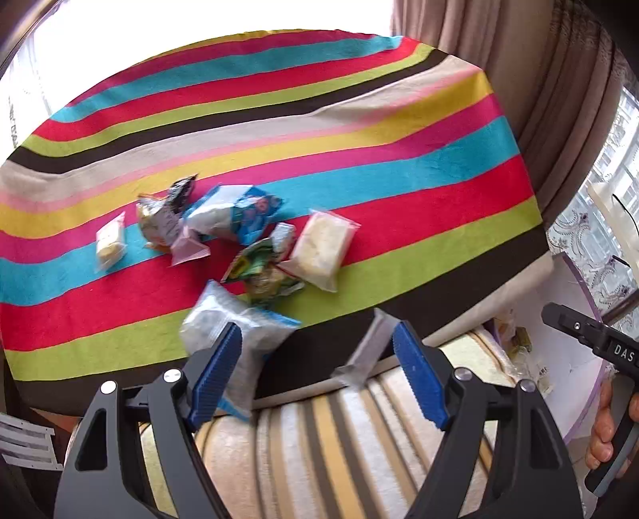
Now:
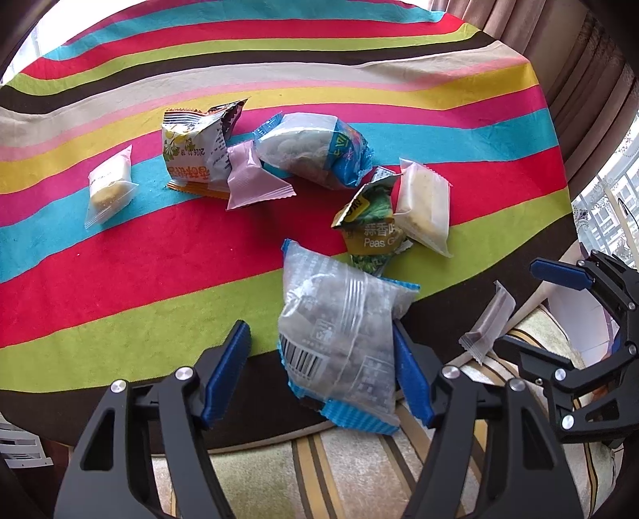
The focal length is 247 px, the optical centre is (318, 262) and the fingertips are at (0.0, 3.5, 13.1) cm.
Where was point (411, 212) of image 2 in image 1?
[299, 259]
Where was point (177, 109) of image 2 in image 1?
[143, 193]
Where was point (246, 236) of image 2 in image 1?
[189, 282]
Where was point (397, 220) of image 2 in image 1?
[285, 266]
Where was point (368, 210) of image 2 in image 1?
[248, 268]
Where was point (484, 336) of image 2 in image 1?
[358, 365]
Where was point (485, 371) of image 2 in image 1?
[364, 393]
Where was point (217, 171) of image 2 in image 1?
[169, 238]
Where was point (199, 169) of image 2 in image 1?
[158, 237]
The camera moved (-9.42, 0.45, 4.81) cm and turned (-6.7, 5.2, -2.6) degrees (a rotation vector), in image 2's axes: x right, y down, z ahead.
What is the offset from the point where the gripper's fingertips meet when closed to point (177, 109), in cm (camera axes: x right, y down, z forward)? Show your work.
In image 1: (143, 193)
Lens distortion: too large to triangulate
Depth by eye ≈ 12.3 cm
Right of the camera ≈ -9.6 cm
Down from the camera ≈ -10.4 cm
Offset = (right, down, depth) - fingertips = (-9.6, -10.4, 12.3) - (0.0, 3.5, 13.1) = (-9.6, -13.9, -0.8) cm
Would the fingertips close on that exact spot? no
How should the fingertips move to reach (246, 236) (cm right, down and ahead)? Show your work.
In image 1: (189, 282)
Lens distortion: too large to triangulate
Depth by eye ≈ 14.6 cm
Right of the camera ≈ -4.4 cm
Down from the camera ≈ -1.6 cm
Offset = (right, down, depth) - fingertips = (-4.4, -1.6, 14.6) - (0.0, 3.5, 13.1) = (-4.4, -5.1, 1.5) cm
Would the fingertips close on that exact spot? no
